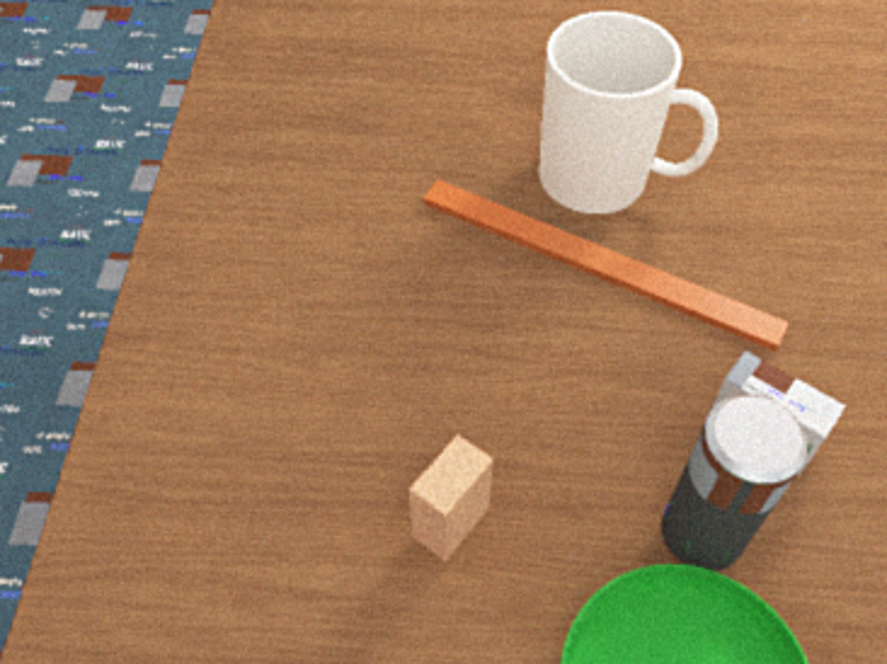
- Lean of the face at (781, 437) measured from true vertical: 90 degrees
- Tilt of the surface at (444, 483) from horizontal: 0 degrees
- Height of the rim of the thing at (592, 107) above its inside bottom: 11.5 centimetres
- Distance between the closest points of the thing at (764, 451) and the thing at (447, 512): 11.1 centimetres
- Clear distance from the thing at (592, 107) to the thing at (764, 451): 24.9 centimetres
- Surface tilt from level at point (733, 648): 0 degrees
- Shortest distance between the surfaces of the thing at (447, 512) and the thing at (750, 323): 20.8 centimetres
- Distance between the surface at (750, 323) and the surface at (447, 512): 29.2 centimetres
